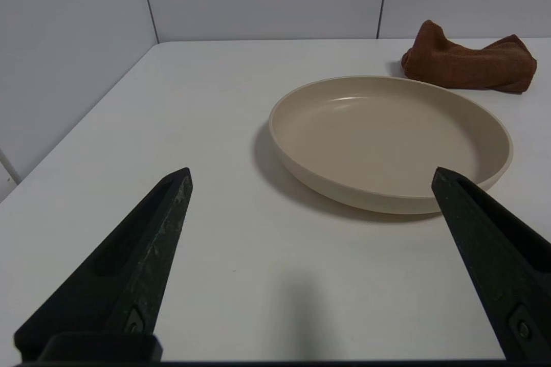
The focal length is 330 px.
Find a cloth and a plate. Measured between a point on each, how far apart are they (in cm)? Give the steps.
Cloth: at (468, 64), depth ≈ 40.1 cm
Plate: at (390, 136), depth ≈ 33.4 cm
Gap in the image plane ≈ 15.4 cm
Depth gap = 40.1 - 33.4 = 6.7 cm
Distance = √(gap in the image plane² + depth gap²) = √(15.4² + 6.7²) = 16.8 cm
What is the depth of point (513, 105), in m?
0.394
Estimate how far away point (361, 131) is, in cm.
34.1
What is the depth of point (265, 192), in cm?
28.5
